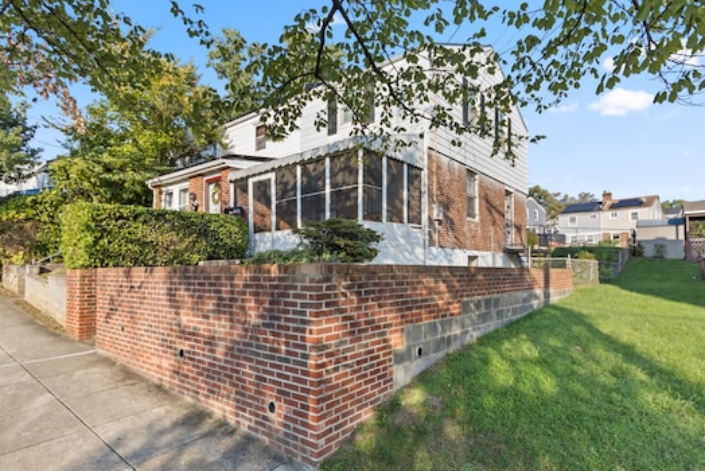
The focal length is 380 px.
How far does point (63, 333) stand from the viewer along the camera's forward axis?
6.51 m

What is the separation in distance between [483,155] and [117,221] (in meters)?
10.9

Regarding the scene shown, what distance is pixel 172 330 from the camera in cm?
452

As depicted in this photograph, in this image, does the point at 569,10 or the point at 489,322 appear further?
the point at 489,322

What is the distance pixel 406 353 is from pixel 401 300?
1.91 ft

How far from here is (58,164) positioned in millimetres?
13795

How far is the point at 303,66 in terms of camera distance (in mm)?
4875

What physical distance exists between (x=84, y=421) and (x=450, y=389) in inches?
144

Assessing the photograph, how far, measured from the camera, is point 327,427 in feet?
10.2

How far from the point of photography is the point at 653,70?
3.02 m

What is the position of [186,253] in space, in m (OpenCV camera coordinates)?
(-3.86, 0.44, 8.86)

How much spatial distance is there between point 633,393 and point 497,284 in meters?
2.41

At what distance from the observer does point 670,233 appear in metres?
32.4

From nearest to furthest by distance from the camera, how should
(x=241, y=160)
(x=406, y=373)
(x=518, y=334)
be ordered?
(x=406, y=373), (x=518, y=334), (x=241, y=160)

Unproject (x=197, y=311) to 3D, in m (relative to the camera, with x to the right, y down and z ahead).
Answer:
(-1.73, 0.85, 4.22)

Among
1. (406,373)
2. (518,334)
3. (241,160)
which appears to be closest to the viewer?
(406,373)

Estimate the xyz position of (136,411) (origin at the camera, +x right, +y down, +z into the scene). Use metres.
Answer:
(-2.28, 1.86, 3.96)

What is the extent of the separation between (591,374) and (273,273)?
362cm

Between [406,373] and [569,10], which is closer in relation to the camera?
[569,10]

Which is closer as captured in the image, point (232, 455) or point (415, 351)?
point (232, 455)

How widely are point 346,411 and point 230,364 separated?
1296mm

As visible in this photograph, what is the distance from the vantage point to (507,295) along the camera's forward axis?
613 cm

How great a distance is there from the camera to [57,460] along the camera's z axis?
3012 millimetres
